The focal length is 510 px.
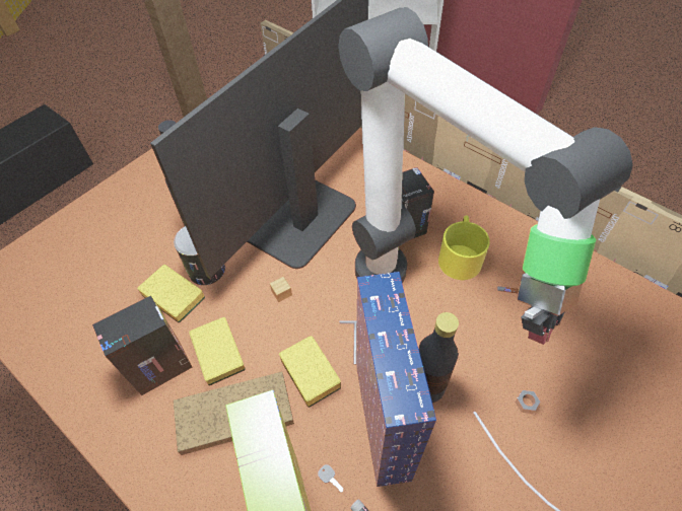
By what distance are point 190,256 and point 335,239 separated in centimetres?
30.1

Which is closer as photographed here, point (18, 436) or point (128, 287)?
point (128, 287)

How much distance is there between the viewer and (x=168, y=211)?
1130 mm

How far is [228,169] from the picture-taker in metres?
0.810

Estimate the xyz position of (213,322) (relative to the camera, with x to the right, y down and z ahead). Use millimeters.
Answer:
(-232, 123, 935)

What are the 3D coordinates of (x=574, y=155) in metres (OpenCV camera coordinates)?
(0.252, -0.107, 0.552)

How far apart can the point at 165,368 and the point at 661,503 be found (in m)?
0.803

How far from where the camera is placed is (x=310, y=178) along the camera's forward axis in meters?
0.994

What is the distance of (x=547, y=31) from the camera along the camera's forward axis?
2.290 meters

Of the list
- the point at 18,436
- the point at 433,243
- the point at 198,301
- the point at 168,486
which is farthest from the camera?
the point at 18,436

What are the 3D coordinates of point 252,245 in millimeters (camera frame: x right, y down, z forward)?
(-185, -20, 1069)

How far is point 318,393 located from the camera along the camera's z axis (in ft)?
2.778

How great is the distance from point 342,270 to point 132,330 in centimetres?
41.5

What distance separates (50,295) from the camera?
1008 mm

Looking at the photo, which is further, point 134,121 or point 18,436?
point 134,121

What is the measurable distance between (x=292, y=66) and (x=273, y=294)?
421mm

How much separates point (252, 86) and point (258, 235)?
0.375 metres

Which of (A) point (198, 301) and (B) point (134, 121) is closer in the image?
(A) point (198, 301)

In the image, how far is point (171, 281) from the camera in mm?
988

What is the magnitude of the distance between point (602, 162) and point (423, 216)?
0.484m

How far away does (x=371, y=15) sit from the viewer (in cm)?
215.1

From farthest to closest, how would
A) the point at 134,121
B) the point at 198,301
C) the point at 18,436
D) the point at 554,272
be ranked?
the point at 134,121, the point at 18,436, the point at 198,301, the point at 554,272

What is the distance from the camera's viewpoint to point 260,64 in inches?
29.78
